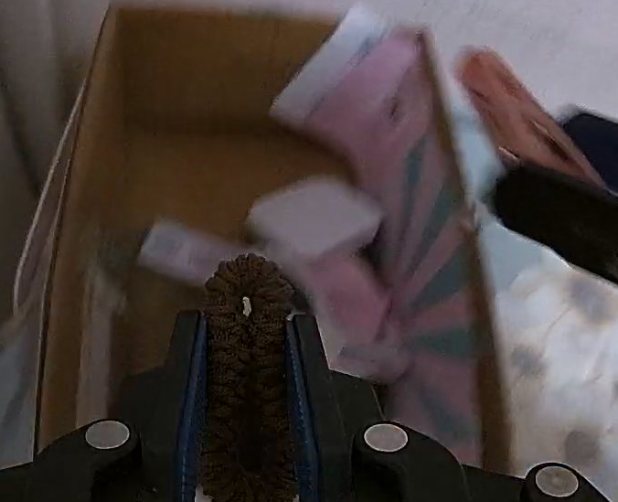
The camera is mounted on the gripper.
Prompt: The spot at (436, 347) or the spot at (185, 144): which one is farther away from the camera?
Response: The spot at (185, 144)

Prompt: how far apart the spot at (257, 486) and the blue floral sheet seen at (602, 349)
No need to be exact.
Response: 0.35 m

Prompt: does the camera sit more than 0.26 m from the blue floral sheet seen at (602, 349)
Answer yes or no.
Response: Yes

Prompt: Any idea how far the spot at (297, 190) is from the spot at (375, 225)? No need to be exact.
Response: 0.05 m

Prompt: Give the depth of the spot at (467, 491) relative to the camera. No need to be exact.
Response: 0.07 m

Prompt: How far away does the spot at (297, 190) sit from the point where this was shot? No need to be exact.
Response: 0.35 m

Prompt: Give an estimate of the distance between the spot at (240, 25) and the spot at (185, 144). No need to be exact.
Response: 0.10 m

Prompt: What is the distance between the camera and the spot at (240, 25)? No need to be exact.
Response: 0.29 m

